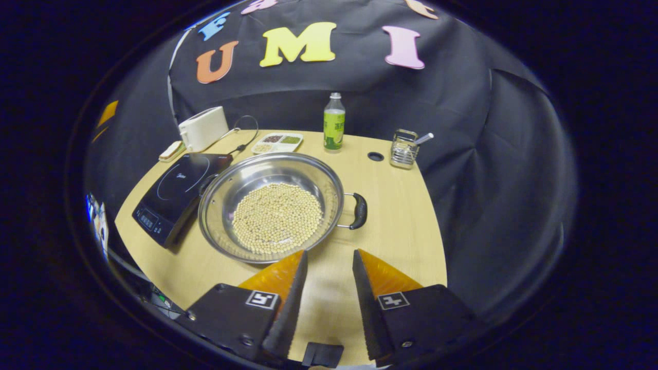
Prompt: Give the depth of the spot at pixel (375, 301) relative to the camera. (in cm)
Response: about 6.7 centimetres

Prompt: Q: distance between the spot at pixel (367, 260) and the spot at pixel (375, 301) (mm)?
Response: about 55 millimetres

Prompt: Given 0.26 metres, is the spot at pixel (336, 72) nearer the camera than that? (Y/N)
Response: N

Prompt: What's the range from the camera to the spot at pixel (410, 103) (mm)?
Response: about 559 millimetres

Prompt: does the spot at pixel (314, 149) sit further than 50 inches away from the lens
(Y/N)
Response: N

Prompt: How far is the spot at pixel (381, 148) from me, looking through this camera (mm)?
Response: about 560 millimetres

